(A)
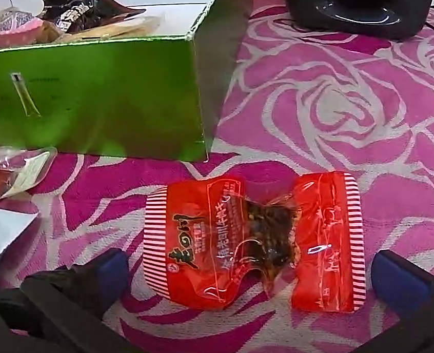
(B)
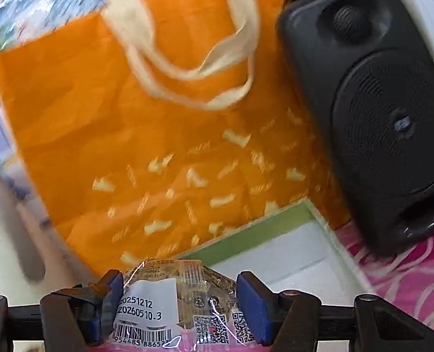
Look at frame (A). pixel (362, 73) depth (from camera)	23.6 cm
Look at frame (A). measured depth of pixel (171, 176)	18.4 cm
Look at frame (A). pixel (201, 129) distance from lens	17.6 cm
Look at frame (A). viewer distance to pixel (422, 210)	15.7 cm
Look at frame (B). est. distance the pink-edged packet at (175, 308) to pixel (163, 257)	23.8 cm
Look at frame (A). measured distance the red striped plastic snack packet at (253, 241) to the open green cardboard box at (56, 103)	11.7 cm
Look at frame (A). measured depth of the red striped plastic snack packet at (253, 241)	14.3 cm
